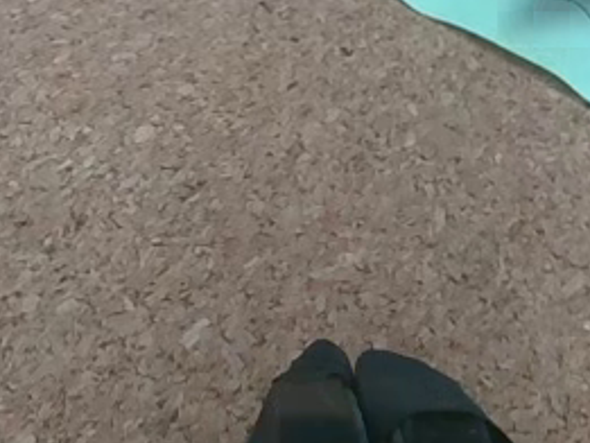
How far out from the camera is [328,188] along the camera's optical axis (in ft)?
0.413

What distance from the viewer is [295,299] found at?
113 millimetres

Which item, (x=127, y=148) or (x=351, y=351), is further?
(x=127, y=148)

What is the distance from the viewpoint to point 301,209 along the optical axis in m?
0.123

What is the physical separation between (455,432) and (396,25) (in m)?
0.091

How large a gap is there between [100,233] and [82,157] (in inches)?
0.59

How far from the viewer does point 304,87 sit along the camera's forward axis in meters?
0.140

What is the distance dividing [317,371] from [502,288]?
3.0 centimetres

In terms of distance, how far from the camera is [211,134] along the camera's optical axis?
0.132 meters

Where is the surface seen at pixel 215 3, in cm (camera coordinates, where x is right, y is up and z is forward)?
(-1.3, 3.6, 15.2)

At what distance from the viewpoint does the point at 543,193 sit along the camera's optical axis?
12.8 centimetres

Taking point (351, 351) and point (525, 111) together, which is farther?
point (525, 111)

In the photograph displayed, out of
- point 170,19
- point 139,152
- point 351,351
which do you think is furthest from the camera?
point 170,19

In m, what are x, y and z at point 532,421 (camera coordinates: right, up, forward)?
(0.028, -0.023, 0.103)

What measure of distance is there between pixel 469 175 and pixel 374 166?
0.014 metres

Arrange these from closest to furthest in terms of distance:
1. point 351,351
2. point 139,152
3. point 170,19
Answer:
point 351,351, point 139,152, point 170,19

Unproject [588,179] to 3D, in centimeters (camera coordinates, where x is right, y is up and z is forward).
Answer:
(4.2, 0.6, 13.0)

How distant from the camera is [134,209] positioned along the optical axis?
0.400 feet

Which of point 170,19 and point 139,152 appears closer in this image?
point 139,152

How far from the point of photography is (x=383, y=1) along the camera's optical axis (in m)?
0.155

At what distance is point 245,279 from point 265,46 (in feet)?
0.154

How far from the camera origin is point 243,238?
119 millimetres
